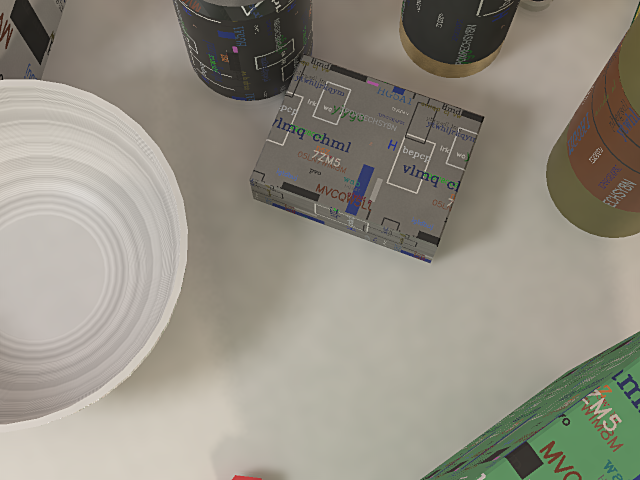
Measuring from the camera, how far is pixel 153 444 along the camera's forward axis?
16.50 inches

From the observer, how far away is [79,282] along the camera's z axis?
0.43 m

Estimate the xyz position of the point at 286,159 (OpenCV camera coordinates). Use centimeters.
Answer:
(-1.5, -3.6, 42.5)

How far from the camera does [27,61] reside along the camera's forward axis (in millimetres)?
445

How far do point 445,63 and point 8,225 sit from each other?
0.722 ft

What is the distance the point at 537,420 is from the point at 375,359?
175mm

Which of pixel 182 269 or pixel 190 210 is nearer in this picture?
pixel 182 269

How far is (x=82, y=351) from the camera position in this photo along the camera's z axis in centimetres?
42.4

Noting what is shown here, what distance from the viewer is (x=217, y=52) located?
0.41m

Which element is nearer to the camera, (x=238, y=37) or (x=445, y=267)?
(x=238, y=37)

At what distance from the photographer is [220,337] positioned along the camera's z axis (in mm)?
432

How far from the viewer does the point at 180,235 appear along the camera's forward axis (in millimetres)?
388

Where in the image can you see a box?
[365,157]

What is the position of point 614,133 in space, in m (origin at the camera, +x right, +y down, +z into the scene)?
(0.112, -0.040, 0.360)

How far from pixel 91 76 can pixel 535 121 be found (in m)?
0.22

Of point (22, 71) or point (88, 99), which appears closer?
point (88, 99)

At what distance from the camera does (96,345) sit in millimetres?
423

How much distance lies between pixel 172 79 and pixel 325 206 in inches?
4.33
